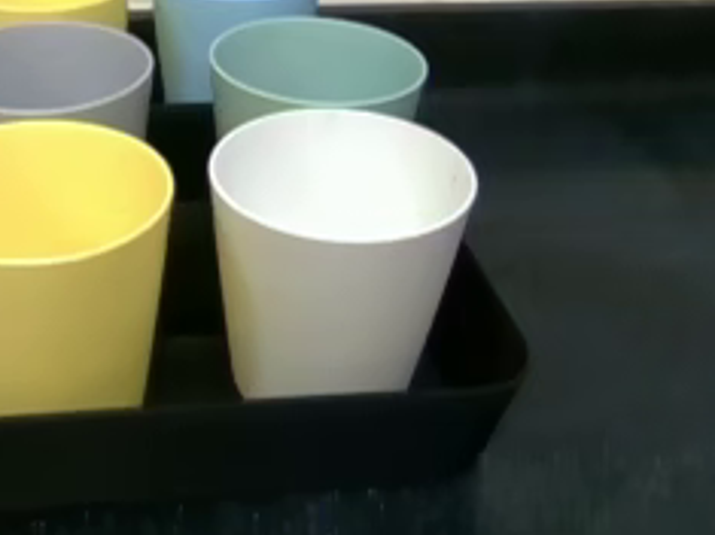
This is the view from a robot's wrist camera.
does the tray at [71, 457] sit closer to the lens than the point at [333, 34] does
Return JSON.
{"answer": true}
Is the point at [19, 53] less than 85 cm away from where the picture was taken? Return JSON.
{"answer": true}
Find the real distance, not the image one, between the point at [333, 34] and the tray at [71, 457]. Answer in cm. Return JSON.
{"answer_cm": 20.7}
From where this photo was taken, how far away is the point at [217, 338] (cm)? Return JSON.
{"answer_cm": 35.8}
